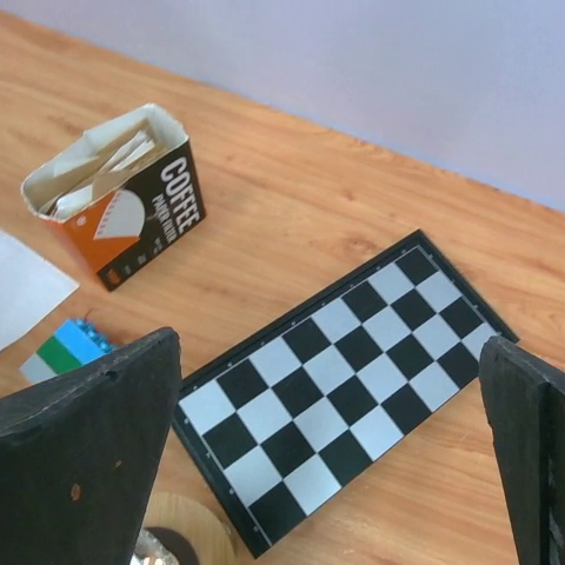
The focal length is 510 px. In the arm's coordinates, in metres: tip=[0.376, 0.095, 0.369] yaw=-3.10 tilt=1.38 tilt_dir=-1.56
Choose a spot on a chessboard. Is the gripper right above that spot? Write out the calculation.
Chessboard: at (351, 376)
Going straight down, the gripper lands at: (289, 480)
Gap right in the image ~ 0.052 m
Gap up in the image ~ 0.092 m
Image right, in the arm's axes = (cos(yaw), sin(yaw)) = (cos(-3.10), sin(-3.10)) = (-0.999, -0.042)
Image up, in the arm's axes = (-sin(yaw), cos(yaw)) = (0.042, -0.999)
Move = gap right * image right + gap up * image up = 0.052 * (-0.999, -0.042) + 0.092 * (0.042, -0.999) = (-0.048, -0.094) m
Target = tip + move = (0.376, 0.095) + (-0.048, -0.094) = (0.328, 0.001) m
Distance to move = sqrt((-0.048)**2 + (-0.094)**2) = 0.106 m
Lined up (within 0.02 m)? 0.106 >= 0.02, so no
